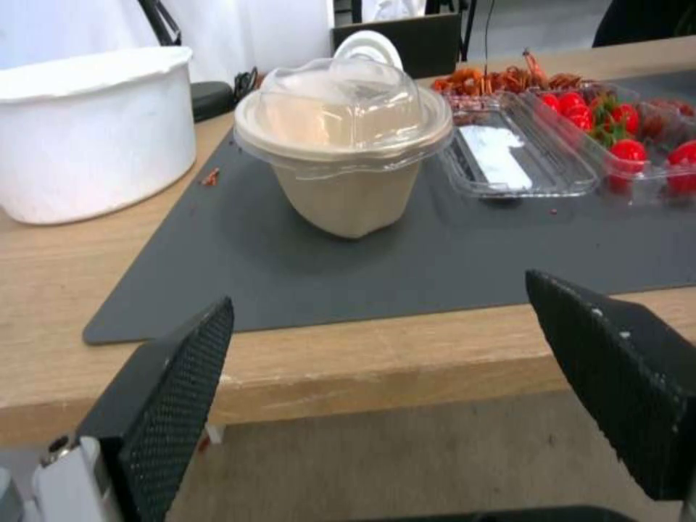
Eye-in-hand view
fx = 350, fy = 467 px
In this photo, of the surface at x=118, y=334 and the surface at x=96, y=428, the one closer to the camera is the surface at x=96, y=428.
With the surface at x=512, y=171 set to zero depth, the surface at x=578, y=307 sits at -20.4 cm.
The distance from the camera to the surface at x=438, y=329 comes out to 19.7 cm.
